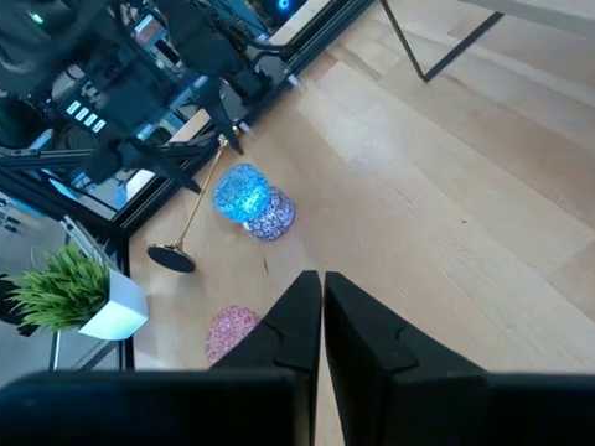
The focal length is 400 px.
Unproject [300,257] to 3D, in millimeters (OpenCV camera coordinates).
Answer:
(3, 37, 436)

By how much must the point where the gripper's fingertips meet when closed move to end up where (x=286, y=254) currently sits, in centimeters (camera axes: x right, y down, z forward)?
(-2.0, 1.7, 34.2)

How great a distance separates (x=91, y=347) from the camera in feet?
7.294

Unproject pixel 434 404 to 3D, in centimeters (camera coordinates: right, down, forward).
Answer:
(1.6, 2.1, 4.8)

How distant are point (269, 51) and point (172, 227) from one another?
0.326 meters

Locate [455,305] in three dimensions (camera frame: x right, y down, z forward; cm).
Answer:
(12.1, 6.3, 31.2)

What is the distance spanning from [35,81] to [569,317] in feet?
1.359

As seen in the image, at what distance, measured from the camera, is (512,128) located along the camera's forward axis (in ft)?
1.178

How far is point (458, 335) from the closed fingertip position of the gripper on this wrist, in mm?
229

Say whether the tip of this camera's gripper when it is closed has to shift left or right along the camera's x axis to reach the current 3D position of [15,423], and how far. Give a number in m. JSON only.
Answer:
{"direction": "left", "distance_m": 0.032}

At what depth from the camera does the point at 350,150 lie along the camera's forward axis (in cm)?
47.5

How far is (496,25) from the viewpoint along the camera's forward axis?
0.434 meters

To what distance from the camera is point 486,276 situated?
309 mm

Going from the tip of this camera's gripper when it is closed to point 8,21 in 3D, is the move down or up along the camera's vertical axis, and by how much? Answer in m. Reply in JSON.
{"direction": "up", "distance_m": 0.161}

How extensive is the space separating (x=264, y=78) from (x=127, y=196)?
1.250 feet

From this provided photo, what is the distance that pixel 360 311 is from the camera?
0.081 m

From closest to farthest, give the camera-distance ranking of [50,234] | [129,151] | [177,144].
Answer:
[129,151] < [177,144] < [50,234]

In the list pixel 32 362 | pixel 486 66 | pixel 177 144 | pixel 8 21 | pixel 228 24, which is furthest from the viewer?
pixel 32 362

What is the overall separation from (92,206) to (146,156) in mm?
370

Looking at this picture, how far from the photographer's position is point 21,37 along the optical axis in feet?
0.930

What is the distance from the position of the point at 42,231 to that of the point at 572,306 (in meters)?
4.231

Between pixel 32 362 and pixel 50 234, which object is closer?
pixel 32 362

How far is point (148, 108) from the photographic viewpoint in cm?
35.5

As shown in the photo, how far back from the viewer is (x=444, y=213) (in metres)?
0.358

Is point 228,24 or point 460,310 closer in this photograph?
point 460,310

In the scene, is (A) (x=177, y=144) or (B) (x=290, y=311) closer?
(B) (x=290, y=311)

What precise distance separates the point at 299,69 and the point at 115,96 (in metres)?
0.365
